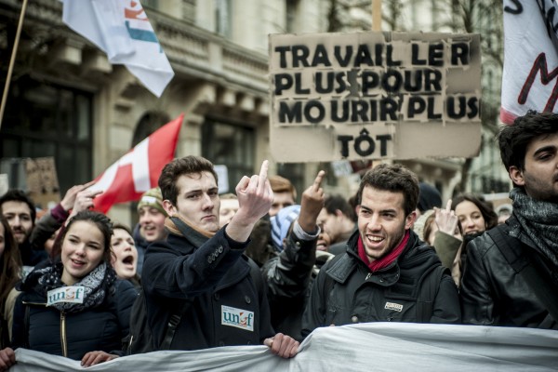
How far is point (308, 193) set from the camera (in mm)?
3783

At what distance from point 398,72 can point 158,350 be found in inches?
105

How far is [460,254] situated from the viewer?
4938 mm

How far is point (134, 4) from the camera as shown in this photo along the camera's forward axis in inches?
271

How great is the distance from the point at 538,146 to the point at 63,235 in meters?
2.54

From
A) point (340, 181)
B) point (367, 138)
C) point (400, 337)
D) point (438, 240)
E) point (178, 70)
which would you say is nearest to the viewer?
point (400, 337)

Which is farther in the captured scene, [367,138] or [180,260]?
[367,138]

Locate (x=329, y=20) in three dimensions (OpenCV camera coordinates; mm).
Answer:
(927, -3020, 16297)

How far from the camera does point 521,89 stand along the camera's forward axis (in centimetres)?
464

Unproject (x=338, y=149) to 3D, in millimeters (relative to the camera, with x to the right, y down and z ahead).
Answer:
(374, -229, 5547)

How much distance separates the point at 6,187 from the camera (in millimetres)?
6707

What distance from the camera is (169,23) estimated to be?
54.9ft

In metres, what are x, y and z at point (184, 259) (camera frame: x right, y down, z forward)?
(-0.37, 0.29, 3.52)

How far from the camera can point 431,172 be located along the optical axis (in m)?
31.6

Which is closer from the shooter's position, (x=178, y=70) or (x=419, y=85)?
(x=419, y=85)

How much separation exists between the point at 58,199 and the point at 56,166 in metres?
6.52

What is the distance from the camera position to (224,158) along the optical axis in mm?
19797

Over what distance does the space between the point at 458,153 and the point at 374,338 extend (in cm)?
233

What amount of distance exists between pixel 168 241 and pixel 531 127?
156cm

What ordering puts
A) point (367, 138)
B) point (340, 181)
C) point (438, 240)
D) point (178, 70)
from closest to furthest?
point (438, 240), point (367, 138), point (178, 70), point (340, 181)

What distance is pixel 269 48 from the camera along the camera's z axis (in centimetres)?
581

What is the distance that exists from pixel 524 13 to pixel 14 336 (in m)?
3.08

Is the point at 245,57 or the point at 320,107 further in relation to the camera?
the point at 245,57
